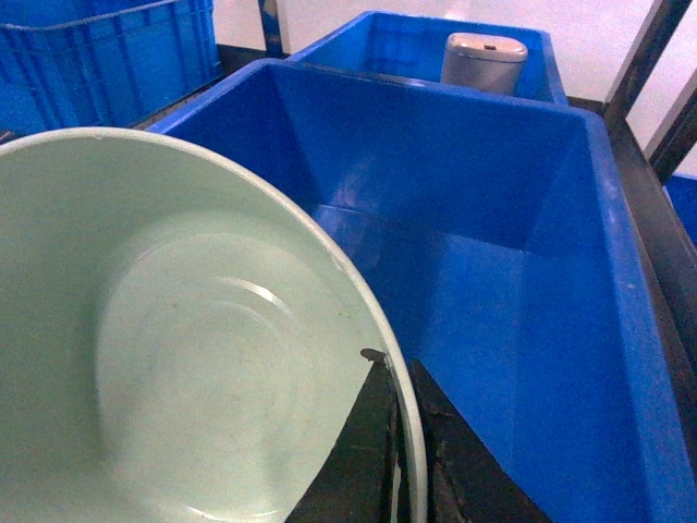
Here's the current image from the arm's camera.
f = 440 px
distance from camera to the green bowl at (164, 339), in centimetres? 12.0
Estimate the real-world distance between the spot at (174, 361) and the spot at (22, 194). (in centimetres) 5.5
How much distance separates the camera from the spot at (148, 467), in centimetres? 12.2
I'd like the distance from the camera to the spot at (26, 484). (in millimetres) 112
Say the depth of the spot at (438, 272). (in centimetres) 48.3
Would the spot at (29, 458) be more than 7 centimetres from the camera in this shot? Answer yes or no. yes
